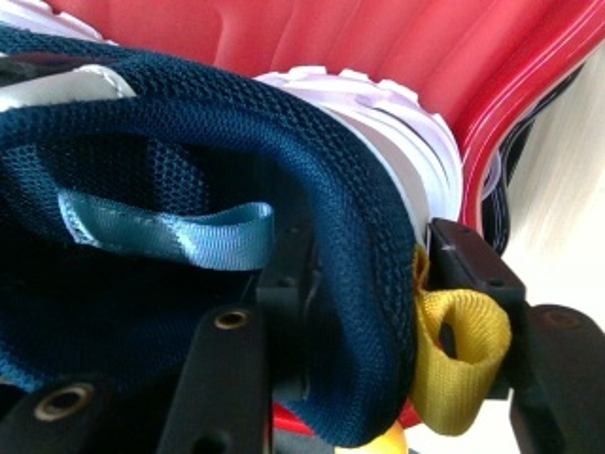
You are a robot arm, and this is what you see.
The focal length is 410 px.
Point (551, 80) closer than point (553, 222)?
Yep.
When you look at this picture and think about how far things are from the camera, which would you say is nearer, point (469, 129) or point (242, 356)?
Point (242, 356).
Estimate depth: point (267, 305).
2.9 inches.
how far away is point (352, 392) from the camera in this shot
3.0 inches.
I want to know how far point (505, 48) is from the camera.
5.3 inches.
